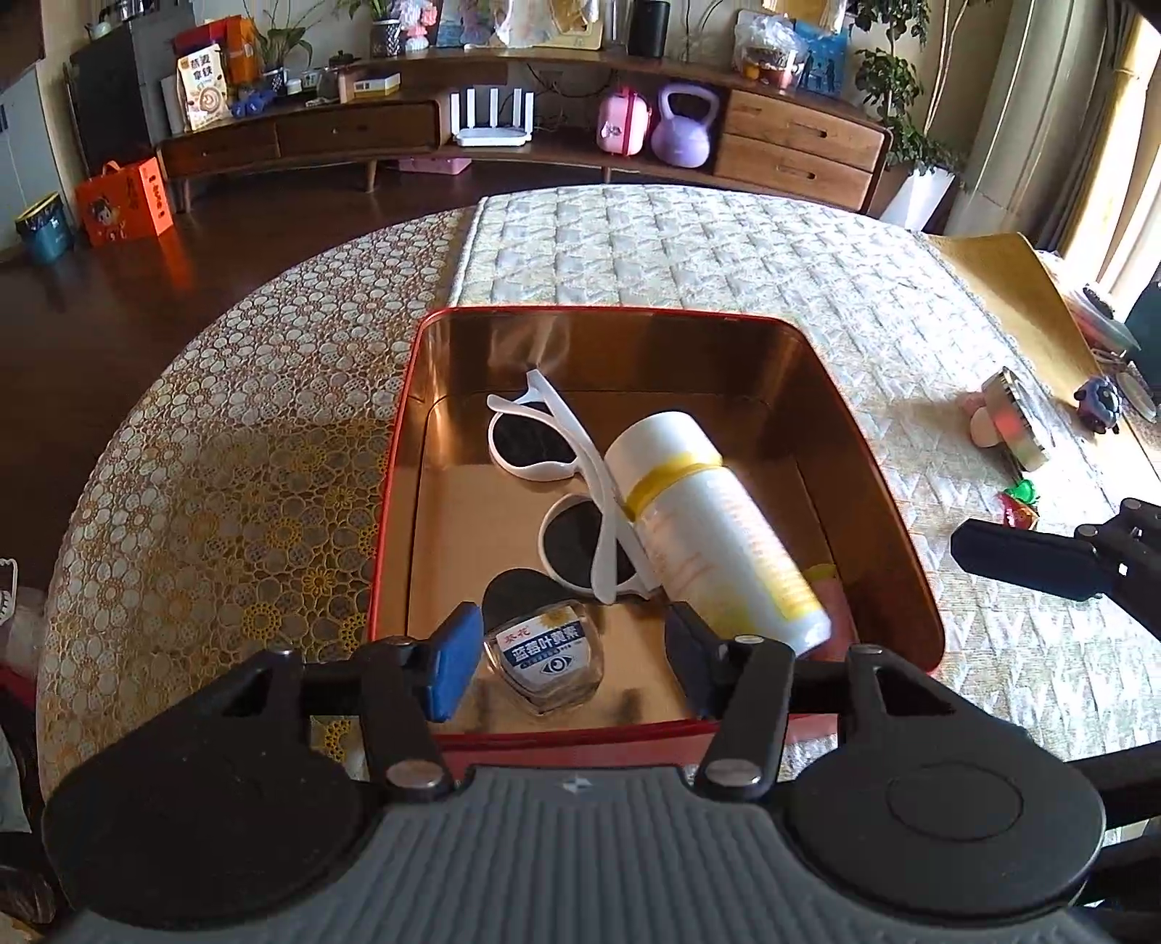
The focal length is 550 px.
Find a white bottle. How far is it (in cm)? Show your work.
Location: (707, 539)
Opposite edges: (660, 578), (761, 512)
Size in pixels = √((761 - 660)² + (578 - 512)²) = 121 px
Actual size ≈ 4.3 cm
Distance = focal length × actual size / size in pixels = 550 × 4.3 / 121 = 19.5 cm
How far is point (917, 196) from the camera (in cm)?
130.2
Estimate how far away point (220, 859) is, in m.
0.038
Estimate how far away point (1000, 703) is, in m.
0.189
